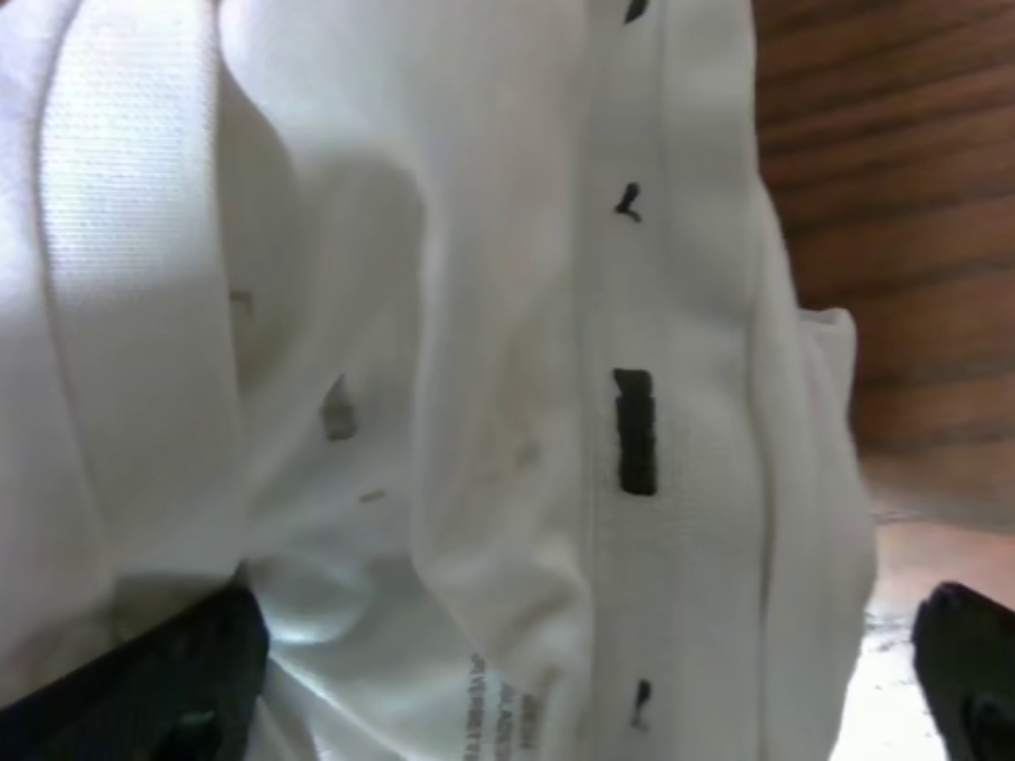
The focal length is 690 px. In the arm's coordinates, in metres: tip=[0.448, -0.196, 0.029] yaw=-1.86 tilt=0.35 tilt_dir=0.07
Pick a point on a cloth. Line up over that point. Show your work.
Cloth: at (316, 229)
Going straight down, the gripper lands at: (583, 624)
Gap right in the picture ≈ -0.034 m
Gap up in the picture ≈ 0.054 m
Picture right, in the arm's axes = (cos(yaw), sin(yaw)) = (cos(-1.86), sin(-1.86)) = (-0.285, -0.958)
Picture up, in the arm's axes = (-sin(yaw), cos(yaw)) = (0.958, -0.285)
Move = gap right · picture right + gap up · picture up = -0.034 · (-0.285, -0.958) + 0.054 · (0.958, -0.285) = (0.061, 0.017) m
New position = tip + move = (0.448, -0.196) + (0.061, 0.017) = (0.509, -0.179) m
Length of the move = √(0.061² + 0.017²) = 0.063 m
Lined up to begin with (within 0.02 m)? 0.063 ≥ 0.02, so no
